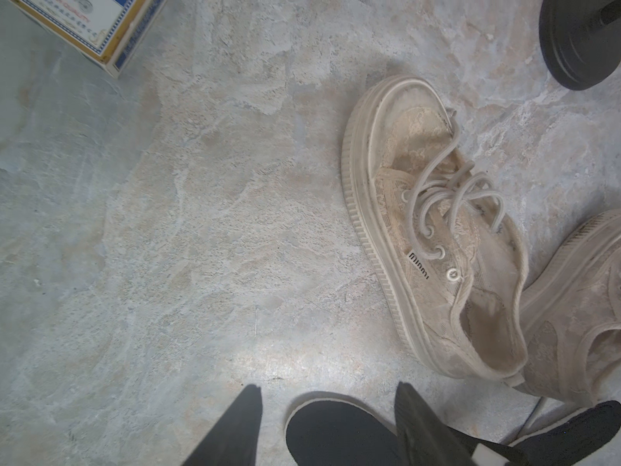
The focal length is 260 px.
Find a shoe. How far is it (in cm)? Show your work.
Location: (443, 243)
Endpoints: (377, 84), (499, 379)
Apparent span = √((499 − 377)² + (379 − 84)²) = 319 px
Actual span ≈ 22.4 cm
Depth = focal length × actual span ÷ apparent span = 260 × 22.4 ÷ 319 = 18.3 cm
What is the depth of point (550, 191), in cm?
29.6
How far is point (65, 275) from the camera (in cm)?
18.3
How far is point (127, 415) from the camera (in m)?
0.20
